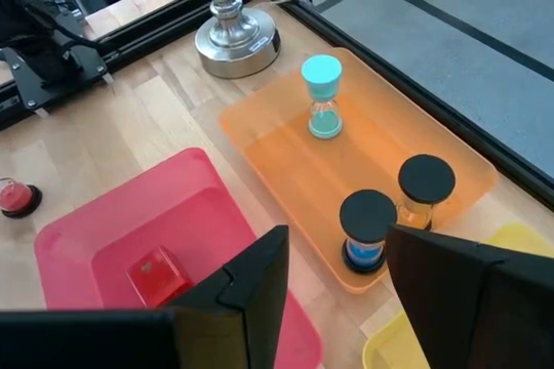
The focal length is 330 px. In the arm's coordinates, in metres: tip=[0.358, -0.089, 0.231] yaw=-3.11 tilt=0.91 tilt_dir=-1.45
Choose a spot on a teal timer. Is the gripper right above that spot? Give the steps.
Teal timer: at (322, 97)
Going straight down, the gripper lands at: (352, 335)
Error right in the image ~ -0.019 m
Error up in the image ~ 0.238 m
Image right, in the arm's axes = (cos(yaw), sin(yaw)) = (cos(-3.11), sin(-3.11)) = (-1.000, -0.032)
Image up, in the arm's axes = (-sin(yaw), cos(yaw)) = (0.032, -1.000)
Move = error right * image right + error up * image up = -0.019 * (-1.000, -0.032) + 0.238 * (0.032, -1.000) = (0.027, -0.237) m
Target = tip + move = (0.358, -0.089) + (0.027, -0.237) = (0.385, -0.326) m
Distance to move = sqrt(0.027**2 + (-0.237)**2) = 0.239 m
Lined up (within 0.02 m)? 0.239 >= 0.02, so no
